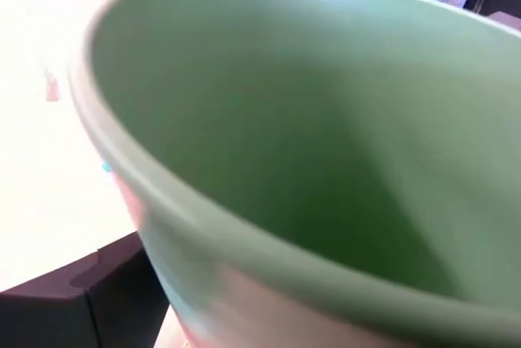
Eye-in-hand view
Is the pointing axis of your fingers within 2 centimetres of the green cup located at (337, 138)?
no

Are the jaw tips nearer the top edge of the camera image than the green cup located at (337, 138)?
No.

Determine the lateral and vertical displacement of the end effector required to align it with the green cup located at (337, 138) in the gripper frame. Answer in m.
Right 0.010 metres / up 0.032 metres.

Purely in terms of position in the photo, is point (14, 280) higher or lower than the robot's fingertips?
Lower.

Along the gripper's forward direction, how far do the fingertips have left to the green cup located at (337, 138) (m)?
Roughly 0.006 metres.

